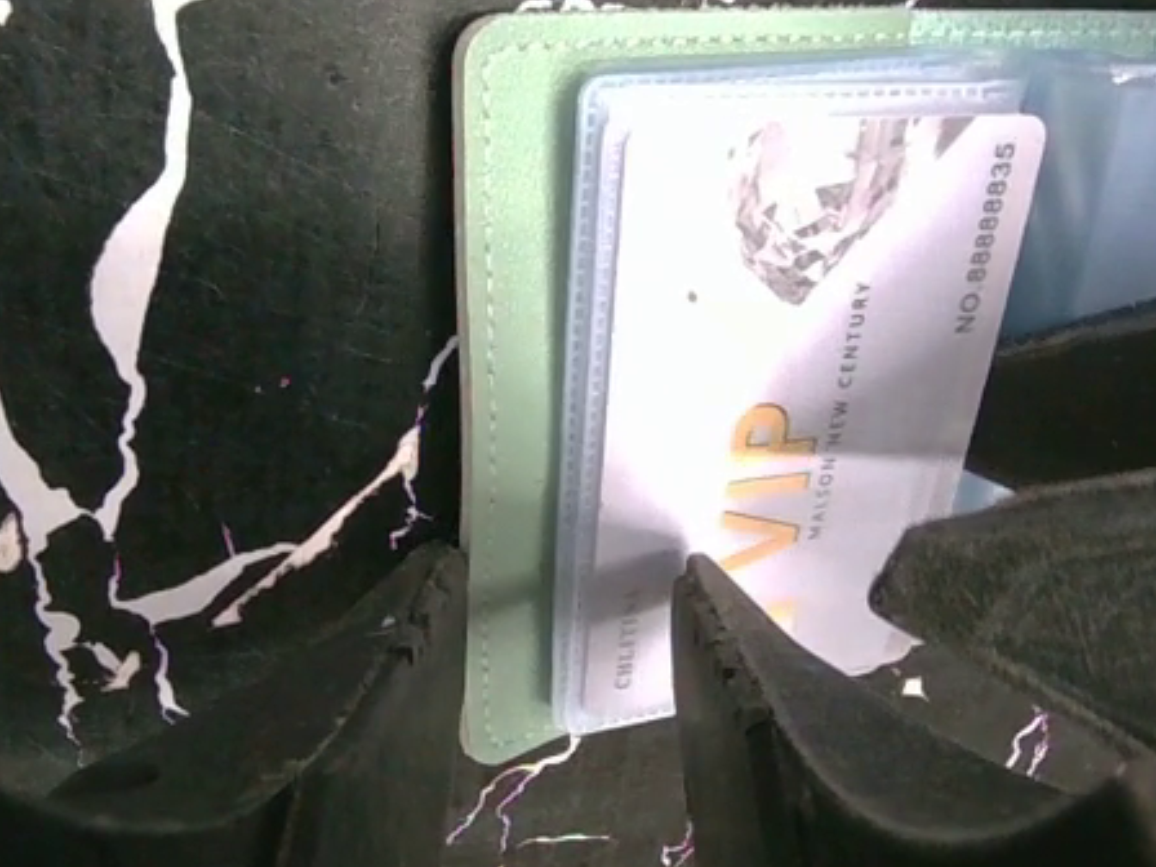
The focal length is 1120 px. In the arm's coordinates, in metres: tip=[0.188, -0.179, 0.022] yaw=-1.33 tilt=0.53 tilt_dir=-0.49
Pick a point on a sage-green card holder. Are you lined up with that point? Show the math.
Sage-green card holder: at (514, 323)
Where the gripper would land: (562, 567)
Offset right in the image ~ -0.005 m
Offset up in the image ~ 0.035 m
Image right, in the arm's axes = (cos(yaw), sin(yaw)) = (cos(-1.33), sin(-1.33)) = (0.238, -0.971)
Image up, in the arm's axes = (-sin(yaw), cos(yaw)) = (0.971, 0.238)
Move = offset right * image right + offset up * image up = -0.005 * (0.238, -0.971) + 0.035 * (0.971, 0.238) = (0.033, 0.013) m
Target = tip + move = (0.188, -0.179) + (0.033, 0.013) = (0.221, -0.166) m
Length of the move = sqrt(0.033**2 + 0.013**2) = 0.035 m
Lined up (within 0.02 m)? 0.035 >= 0.02, so no
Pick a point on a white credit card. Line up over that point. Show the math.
White credit card: at (824, 323)
Where the gripper would land: (562, 567)
Offset right in the image ~ 0.036 m
Offset up in the image ~ 0.031 m
Image right, in the arm's axes = (cos(yaw), sin(yaw)) = (cos(-1.33), sin(-1.33)) = (0.238, -0.971)
Image up, in the arm's axes = (-sin(yaw), cos(yaw)) = (0.971, 0.238)
Move = offset right * image right + offset up * image up = 0.036 * (0.238, -0.971) + 0.031 * (0.971, 0.238) = (0.039, -0.028) m
Target = tip + move = (0.188, -0.179) + (0.039, -0.028) = (0.227, -0.207) m
Length of the move = sqrt(0.039**2 + (-0.028)**2) = 0.048 m
Lined up before moving (within 0.02 m)? 0.048 >= 0.02, so no
